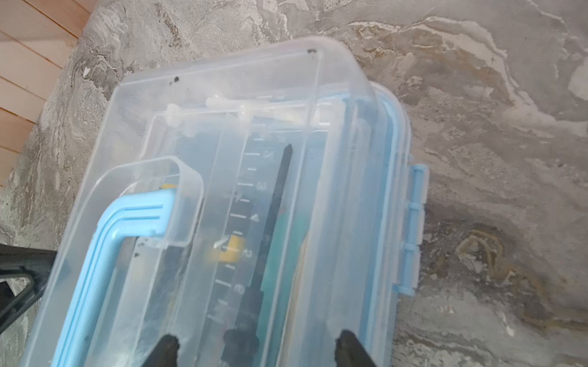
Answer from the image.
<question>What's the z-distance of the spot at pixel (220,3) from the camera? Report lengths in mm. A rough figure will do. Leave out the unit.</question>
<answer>351</answer>
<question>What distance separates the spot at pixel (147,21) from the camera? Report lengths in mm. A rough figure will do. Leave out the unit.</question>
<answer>421</answer>
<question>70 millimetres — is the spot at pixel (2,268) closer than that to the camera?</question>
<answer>no</answer>
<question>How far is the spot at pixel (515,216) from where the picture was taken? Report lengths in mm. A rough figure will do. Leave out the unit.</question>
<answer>182</answer>
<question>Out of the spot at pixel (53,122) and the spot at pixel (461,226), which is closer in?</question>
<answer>spot at pixel (461,226)</answer>
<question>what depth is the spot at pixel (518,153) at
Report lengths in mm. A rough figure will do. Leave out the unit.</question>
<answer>189</answer>
